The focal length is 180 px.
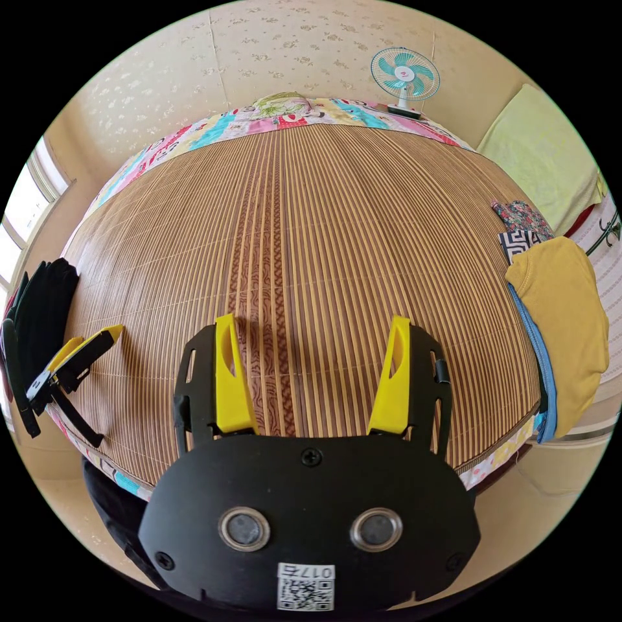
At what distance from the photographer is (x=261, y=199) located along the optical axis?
23.1cm

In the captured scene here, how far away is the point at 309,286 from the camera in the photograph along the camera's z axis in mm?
176

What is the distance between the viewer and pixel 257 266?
187 mm

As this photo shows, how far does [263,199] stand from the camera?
23.0cm

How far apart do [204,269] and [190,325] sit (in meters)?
0.068

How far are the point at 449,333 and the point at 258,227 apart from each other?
251 millimetres

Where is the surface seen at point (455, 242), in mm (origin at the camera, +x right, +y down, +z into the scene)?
(210, -106, 197)

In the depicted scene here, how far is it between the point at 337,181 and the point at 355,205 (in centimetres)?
7.0

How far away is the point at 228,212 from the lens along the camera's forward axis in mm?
224

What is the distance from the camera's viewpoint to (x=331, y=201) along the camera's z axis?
223mm

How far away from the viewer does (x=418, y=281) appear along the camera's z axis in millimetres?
176

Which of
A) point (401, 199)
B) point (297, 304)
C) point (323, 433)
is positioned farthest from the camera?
point (401, 199)

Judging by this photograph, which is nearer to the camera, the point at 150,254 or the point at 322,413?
the point at 322,413

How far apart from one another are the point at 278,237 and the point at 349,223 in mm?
89

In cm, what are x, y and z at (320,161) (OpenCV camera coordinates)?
(2.2, -29.2, 26.9)

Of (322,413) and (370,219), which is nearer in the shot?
(322,413)

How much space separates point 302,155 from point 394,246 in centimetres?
28.6

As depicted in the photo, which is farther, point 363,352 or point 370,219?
point 370,219

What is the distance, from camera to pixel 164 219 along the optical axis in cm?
23.8

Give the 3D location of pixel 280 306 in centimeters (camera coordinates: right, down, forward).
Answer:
(-2.7, -1.0, 17.0)

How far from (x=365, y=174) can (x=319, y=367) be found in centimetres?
31.9

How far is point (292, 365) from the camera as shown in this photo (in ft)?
0.495

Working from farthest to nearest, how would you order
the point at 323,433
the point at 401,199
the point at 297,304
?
the point at 401,199 > the point at 297,304 > the point at 323,433
